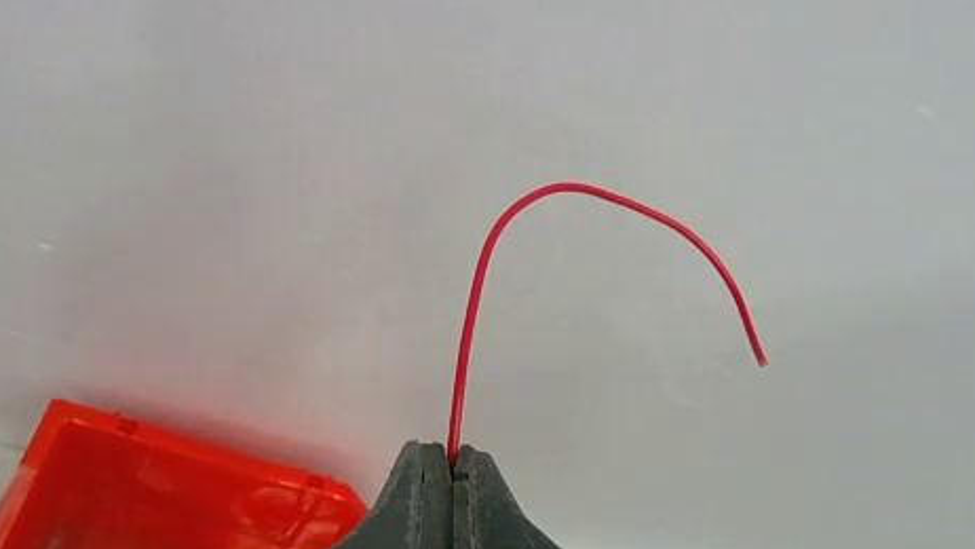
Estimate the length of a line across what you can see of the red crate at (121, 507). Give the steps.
Physical size ≈ 15.4 cm
Opposite edges: (0, 500), (357, 498)
Size in the image = √((357 − 0)² + (500 − 498)²) = 357 px
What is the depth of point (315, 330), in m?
0.331
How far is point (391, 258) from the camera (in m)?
0.290
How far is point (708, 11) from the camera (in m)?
0.203
